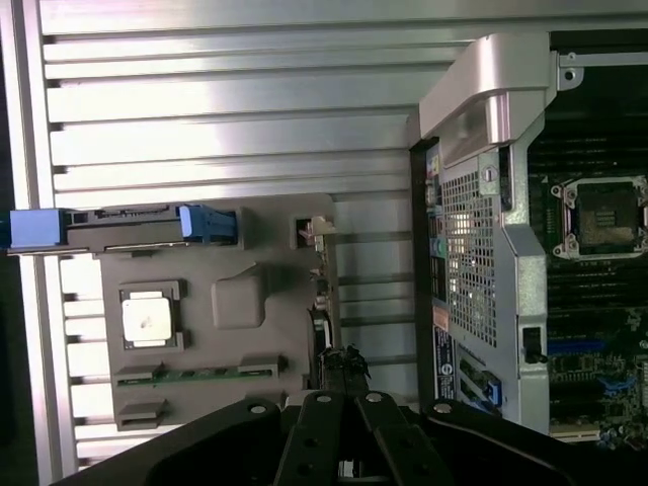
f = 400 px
How far from the camera would you say the point at 621,220 is (cm)? Answer: 36.4
What's farther from the viewpoint: the point at 155,242 or the point at 391,170? Answer: point at 391,170
What's the spatial distance between the point at 275,176 and the point at 391,170 (cm)? Answer: 10.9
